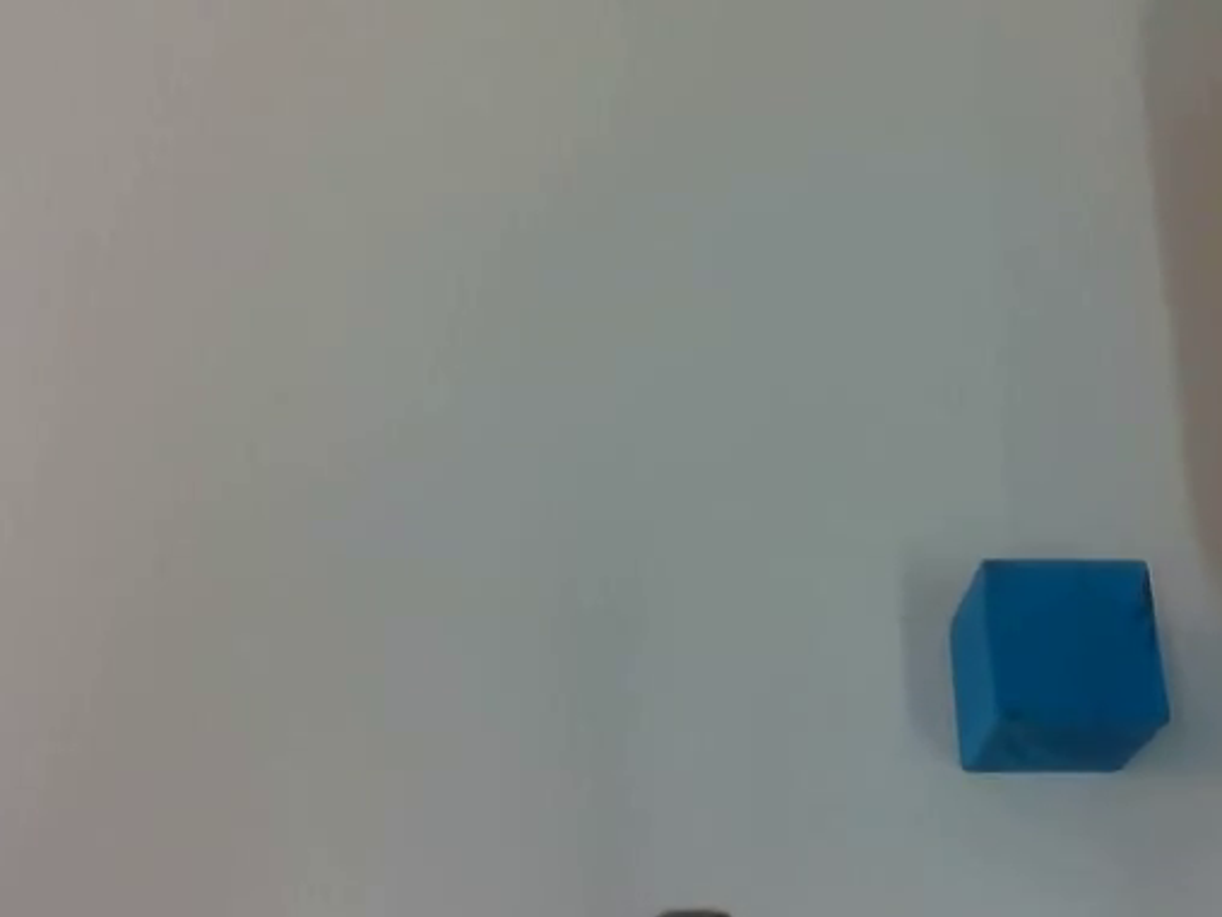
The true width of the blue cube is 63 millimetres.
In camera coordinates, the blue cube has a depth of 410 millimetres.
